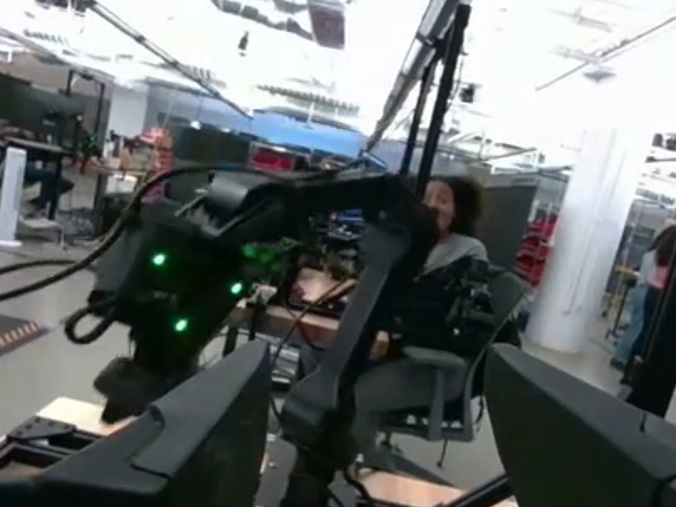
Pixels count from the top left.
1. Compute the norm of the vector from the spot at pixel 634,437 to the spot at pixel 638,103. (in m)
approx 5.250 m
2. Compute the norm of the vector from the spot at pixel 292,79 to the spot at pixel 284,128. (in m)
approx 0.463 m
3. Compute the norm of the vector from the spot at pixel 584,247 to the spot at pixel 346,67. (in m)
approx 2.726 m
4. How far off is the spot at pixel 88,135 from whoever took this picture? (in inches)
It's about 210.9 in away.
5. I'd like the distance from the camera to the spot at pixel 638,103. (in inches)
Estimated at 178.3 in.
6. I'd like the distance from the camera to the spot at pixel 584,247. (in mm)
About 4703 mm.
